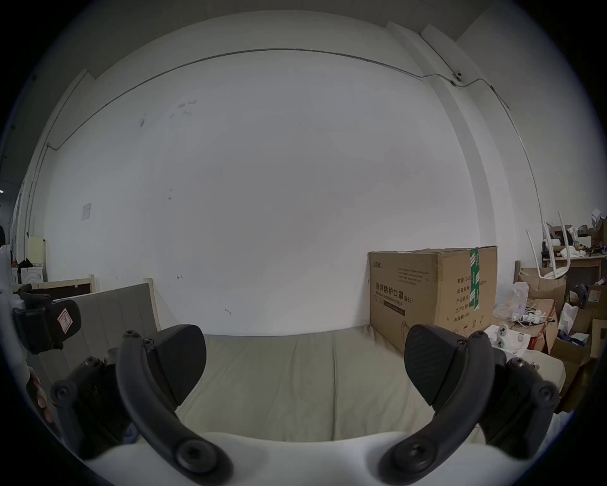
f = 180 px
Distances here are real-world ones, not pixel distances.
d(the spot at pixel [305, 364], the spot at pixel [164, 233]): 118.9 centimetres.
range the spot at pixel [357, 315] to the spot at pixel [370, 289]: 19.4 centimetres.
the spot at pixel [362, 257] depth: 113.2 centimetres.
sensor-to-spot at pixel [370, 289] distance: 112.5 centimetres.
